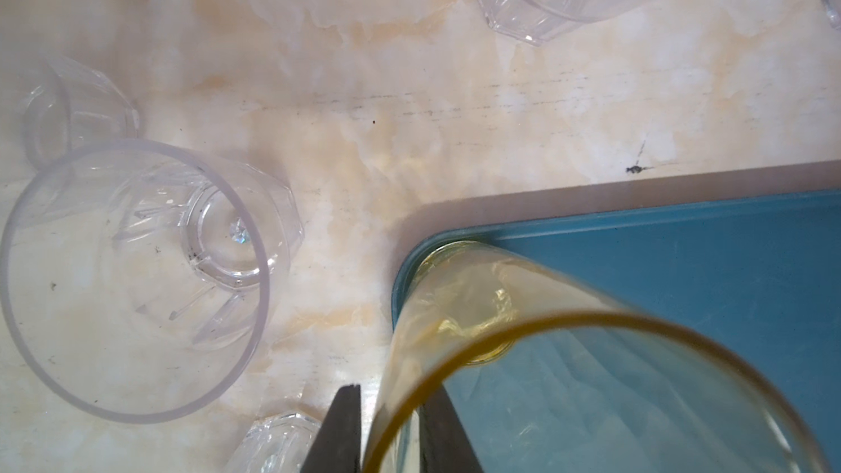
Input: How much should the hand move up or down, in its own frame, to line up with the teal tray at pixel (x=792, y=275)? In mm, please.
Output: down by 37 mm
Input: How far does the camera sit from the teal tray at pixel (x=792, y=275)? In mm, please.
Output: approximately 198 mm
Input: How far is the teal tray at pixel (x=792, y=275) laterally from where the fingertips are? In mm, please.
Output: right by 213 mm
